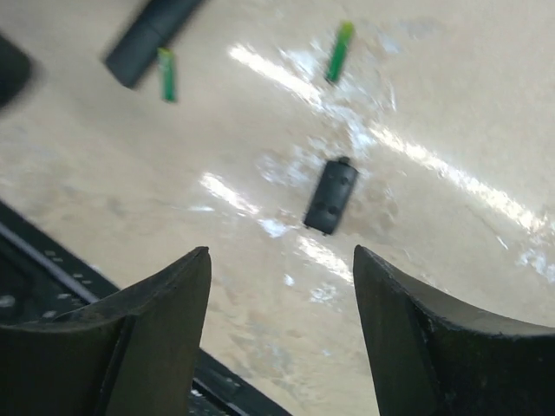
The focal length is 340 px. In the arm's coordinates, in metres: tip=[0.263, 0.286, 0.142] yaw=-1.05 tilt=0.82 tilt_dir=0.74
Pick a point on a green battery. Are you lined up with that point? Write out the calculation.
Green battery: at (345, 32)
Spot straight below the gripper: (319, 223)
Offset right in the picture ≈ 0.019 m
Offset up in the picture ≈ 0.145 m
Picture right, in the arm's axes = (cos(yaw), sin(yaw)) = (cos(-1.05), sin(-1.05)) = (0.498, -0.867)
Picture up, in the arm's axes = (-sin(yaw), cos(yaw)) = (0.867, 0.498)
Move = offset right * picture right + offset up * picture up = 0.019 * (0.498, -0.867) + 0.145 * (0.867, 0.498) = (0.135, 0.056) m
Goal = tip + move = (0.263, 0.286) + (0.135, 0.056) = (0.398, 0.342) m
Length of the move = sqrt(0.135^2 + 0.056^2) = 0.146 m
Lined up (within 0.02 m)? 0.146 >= 0.02, so no
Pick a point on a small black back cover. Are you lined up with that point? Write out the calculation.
Small black back cover: at (338, 178)
Spot straight below the gripper: (319, 223)
Offset right in the picture ≈ 0.014 m
Offset up in the picture ≈ 0.037 m
Picture right, in the arm's axes = (cos(yaw), sin(yaw)) = (cos(-1.05), sin(-1.05)) = (0.498, -0.867)
Picture up, in the arm's axes = (-sin(yaw), cos(yaw)) = (0.867, 0.498)
Move = offset right * picture right + offset up * picture up = 0.014 * (0.498, -0.867) + 0.037 * (0.867, 0.498) = (0.039, 0.006) m
Goal = tip + move = (0.263, 0.286) + (0.039, 0.006) = (0.302, 0.292) m
Length of the move = sqrt(0.039^2 + 0.006^2) = 0.039 m
Lined up (within 0.02 m)? 0.039 >= 0.02, so no
